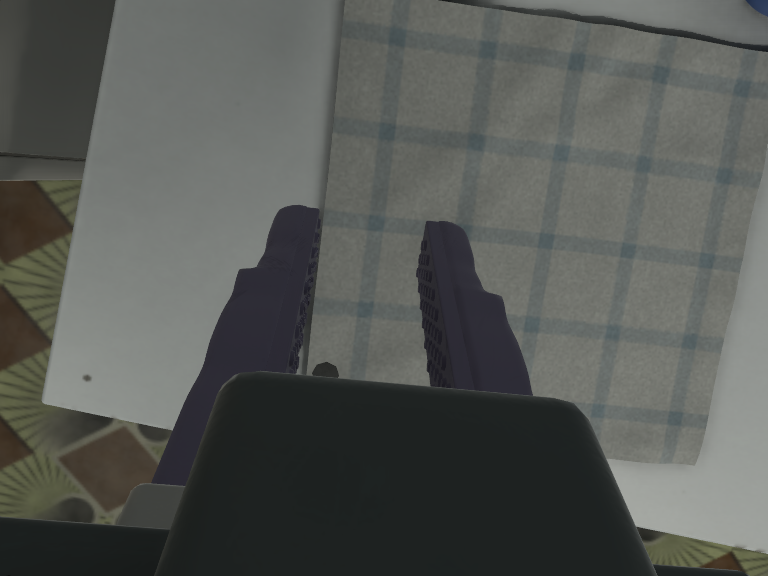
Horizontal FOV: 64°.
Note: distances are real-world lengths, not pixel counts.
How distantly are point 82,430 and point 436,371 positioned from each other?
131.8 centimetres

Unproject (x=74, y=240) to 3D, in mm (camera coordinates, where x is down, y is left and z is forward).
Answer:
(-23, 149, 294)

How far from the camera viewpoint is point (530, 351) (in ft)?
1.050

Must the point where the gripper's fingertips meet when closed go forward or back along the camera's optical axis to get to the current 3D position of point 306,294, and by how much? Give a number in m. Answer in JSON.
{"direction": "back", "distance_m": 0.027}

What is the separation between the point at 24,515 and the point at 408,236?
132.6 cm

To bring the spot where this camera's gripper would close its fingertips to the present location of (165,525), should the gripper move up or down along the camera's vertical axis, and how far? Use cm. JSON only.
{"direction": "down", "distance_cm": 4.0}

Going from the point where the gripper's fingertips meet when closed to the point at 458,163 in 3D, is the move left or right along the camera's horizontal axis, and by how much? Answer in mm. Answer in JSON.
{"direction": "right", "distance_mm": 40}

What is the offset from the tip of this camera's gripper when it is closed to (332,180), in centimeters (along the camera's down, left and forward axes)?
(-3.9, 2.1, 12.6)

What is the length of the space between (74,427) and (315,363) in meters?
1.137

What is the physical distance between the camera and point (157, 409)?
31.2 centimetres

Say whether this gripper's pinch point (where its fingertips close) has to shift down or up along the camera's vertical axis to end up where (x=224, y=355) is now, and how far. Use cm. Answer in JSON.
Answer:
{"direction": "down", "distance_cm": 2.4}

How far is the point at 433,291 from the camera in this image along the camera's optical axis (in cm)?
13.6

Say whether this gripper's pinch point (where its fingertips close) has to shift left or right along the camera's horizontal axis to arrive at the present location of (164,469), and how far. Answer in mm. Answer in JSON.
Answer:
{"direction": "left", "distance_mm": 25}

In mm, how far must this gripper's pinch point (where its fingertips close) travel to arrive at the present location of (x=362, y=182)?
135

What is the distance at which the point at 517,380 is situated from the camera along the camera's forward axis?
0.107m

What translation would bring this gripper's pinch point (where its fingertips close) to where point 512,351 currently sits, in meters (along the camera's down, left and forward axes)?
(0.025, -0.028, -0.054)

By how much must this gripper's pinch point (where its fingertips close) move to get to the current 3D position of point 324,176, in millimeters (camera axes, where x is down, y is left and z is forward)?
(-42, 25, 131)

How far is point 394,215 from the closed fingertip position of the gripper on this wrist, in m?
0.134

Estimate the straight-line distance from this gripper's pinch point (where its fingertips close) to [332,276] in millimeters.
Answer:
136

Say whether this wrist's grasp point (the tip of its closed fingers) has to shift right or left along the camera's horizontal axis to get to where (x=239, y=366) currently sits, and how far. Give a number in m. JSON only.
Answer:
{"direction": "left", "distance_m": 0.020}
